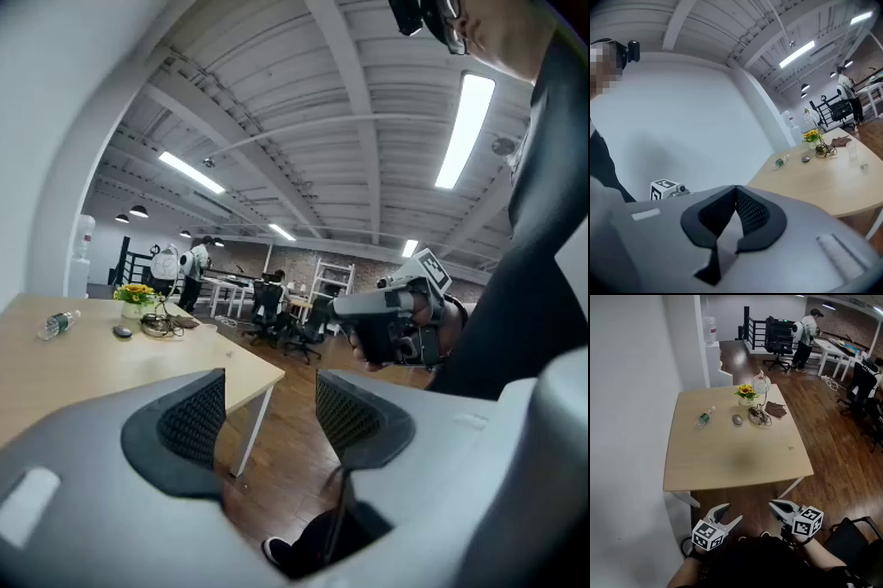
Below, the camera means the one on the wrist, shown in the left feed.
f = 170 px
What is the true 3D distance from pixel [253, 138] to the brown wood floor at [284, 448]?
=> 2.96 m
Less than 0.6 m from the camera: is that where the brown wood floor at [284, 448] is?
=> no
Could you estimate how far pixel [348, 199] is from the camera?
=> 3.17 m
Which object has the greater depth, pixel [176, 270] or pixel [253, 314]?
=> pixel [253, 314]
depth of pixel [185, 316]
=> 0.93 m
Depth-wise, which is further back, pixel [133, 198] or pixel [253, 138]?
=> pixel [133, 198]
Tell me the distance between pixel [133, 198] and pixel [253, 314].
=> 5.22 m
